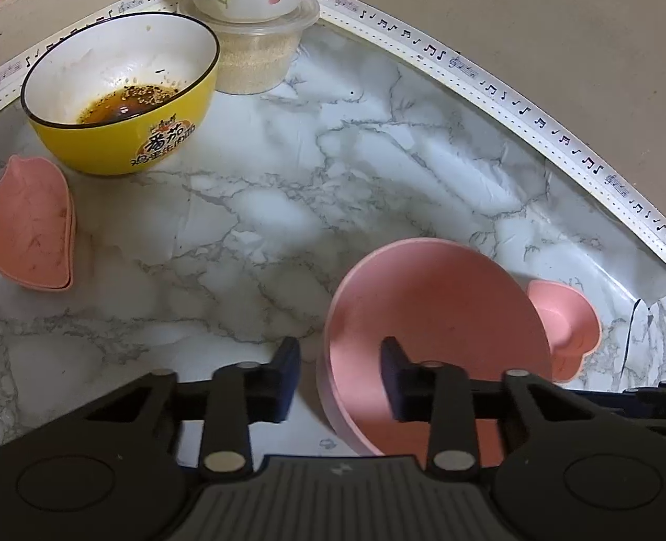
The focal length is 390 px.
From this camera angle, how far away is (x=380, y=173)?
10.79 inches

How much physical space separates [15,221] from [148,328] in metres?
0.10

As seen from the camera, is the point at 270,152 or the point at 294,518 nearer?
the point at 294,518

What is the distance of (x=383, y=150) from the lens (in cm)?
28.7

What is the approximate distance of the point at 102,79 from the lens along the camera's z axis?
225 mm

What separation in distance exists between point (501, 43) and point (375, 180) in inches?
5.48

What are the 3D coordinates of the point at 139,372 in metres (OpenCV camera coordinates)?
(-0.099, 0.053, 0.179)

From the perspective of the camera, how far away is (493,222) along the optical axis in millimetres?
275

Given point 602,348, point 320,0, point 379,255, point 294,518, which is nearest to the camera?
point 294,518

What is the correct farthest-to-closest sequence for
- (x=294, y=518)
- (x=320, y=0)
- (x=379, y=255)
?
(x=320, y=0)
(x=379, y=255)
(x=294, y=518)

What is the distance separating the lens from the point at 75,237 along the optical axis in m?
0.20

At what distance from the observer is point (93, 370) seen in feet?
0.57

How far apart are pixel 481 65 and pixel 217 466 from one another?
0.966 feet

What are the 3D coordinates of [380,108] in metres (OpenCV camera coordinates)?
(0.040, -0.136, 0.308)

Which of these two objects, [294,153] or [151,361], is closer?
[151,361]

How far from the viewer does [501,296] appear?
17.9cm

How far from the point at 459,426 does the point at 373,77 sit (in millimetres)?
295

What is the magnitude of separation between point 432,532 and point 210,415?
0.05m

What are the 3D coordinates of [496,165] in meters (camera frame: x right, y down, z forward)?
(0.130, -0.083, 0.285)

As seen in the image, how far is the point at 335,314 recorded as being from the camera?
6.05 inches

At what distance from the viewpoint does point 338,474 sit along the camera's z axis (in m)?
0.06

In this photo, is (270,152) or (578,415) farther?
(270,152)

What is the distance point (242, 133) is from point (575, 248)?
0.28 metres
